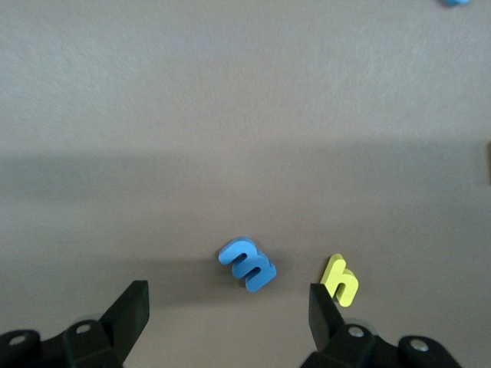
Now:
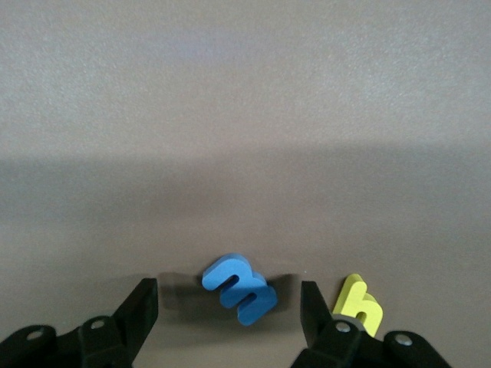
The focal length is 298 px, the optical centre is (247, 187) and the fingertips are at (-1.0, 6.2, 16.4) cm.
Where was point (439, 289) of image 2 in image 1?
[404, 266]
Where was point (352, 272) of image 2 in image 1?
[335, 252]
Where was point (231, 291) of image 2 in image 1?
[240, 265]
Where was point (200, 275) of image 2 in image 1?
[217, 253]
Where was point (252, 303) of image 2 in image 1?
[257, 275]
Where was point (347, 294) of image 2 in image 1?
[331, 269]
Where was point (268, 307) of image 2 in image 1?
[269, 278]
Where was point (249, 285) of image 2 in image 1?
[255, 261]
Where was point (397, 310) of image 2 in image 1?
[370, 282]
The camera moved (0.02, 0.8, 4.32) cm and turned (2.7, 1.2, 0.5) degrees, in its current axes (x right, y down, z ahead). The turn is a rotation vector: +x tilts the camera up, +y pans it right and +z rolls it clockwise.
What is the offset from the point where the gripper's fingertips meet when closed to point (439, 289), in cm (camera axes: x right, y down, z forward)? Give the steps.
Same point in image 1: (404, 266)
Lens distortion: small
With the camera's turn undone = (404, 266) rotated by (-2.7, -1.2, -0.5) degrees = (399, 279)
Disparity in x = 399 - 439 = -40 px
Pixels from centre = 399 - 247 = 152 px
Depth = (focal length * move right - pixels from centre * move ahead) / disparity = (298 * 0.02 - 152 * 4.32) / (-40) = (5.96 - 656.64) / (-40) = -650.68 / (-40) = 16.3 cm
Right of the camera ~ 10.6 cm
Down from the camera ~ 5.7 cm
From the fingertips = (right, down, depth) - fingertips = (10.6, 5.7, 16.3) - (-1.0, 6.2, 16.4) = (11.6, -0.5, -0.1) cm
Between the fingers? no
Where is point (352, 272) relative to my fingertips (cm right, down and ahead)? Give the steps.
Same point in image 1: (335, 252)
Lens distortion: small
With the camera's turn undone = (335, 252) rotated by (-2.7, -1.2, -0.5) degrees = (330, 266)
Disparity in x = 330 - 352 = -22 px
Pixels from centre = 330 - 247 = 83 px
Depth = (focal length * move right - pixels from centre * move ahead) / disparity = (298 * 0.02 - 83 * 4.32) / (-22) = (5.96 - 358.56) / (-22) = -352.6 / (-22) = 16.0 cm
Right of the camera = (x - centre x) * depth / focal length = (352 - 247) * 16.0 / 298 = 5.6 cm
Down from the camera = (y - centre y) * depth / focal length = (272 - 187) * 16.0 / 298 = 4.6 cm
From the fingertips = (right, down, depth) - fingertips = (5.6, 4.6, 16.0) - (-1.0, 6.2, 16.4) = (6.6, -1.6, -0.4) cm
Between the fingers? no
